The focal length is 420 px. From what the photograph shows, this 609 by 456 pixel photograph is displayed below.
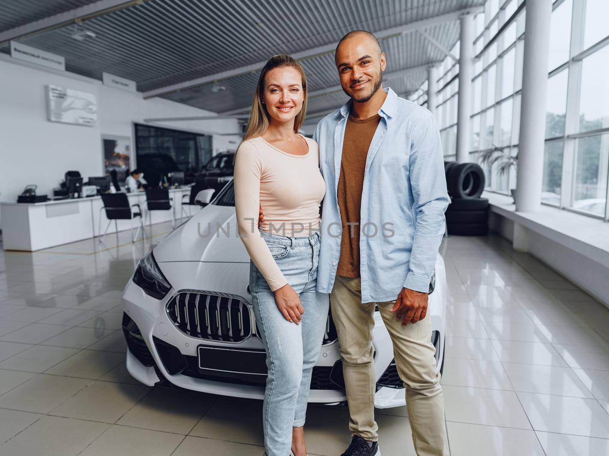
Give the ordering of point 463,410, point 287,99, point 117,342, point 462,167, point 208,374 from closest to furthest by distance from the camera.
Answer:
point 287,99
point 208,374
point 463,410
point 117,342
point 462,167

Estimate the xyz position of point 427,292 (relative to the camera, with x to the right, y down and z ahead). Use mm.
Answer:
(370, 194, 1277)

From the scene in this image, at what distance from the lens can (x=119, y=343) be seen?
101 inches

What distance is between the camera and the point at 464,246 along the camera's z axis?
571 cm

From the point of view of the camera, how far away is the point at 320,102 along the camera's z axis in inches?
769

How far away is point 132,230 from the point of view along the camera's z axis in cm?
782

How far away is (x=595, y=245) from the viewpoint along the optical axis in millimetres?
3067

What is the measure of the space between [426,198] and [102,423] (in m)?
1.59

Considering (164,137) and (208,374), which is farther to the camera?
(164,137)

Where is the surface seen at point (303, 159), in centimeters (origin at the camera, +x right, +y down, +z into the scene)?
(0, -20, 124)

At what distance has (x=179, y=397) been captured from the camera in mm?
1957

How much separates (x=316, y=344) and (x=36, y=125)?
9.61 m

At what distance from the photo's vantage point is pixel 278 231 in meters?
1.21

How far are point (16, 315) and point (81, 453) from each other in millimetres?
2071

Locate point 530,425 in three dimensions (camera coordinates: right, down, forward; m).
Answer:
(0.91, 0.80, 1.73)

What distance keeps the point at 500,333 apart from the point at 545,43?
3.98 metres

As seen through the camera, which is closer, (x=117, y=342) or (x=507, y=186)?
(x=117, y=342)

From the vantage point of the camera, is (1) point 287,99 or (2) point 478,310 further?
(2) point 478,310

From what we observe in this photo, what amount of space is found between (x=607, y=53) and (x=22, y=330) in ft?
19.4

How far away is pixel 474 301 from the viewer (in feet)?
11.1

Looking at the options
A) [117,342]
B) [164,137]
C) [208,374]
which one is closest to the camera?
[208,374]

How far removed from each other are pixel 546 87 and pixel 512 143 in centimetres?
260

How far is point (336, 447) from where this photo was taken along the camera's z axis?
1.59m
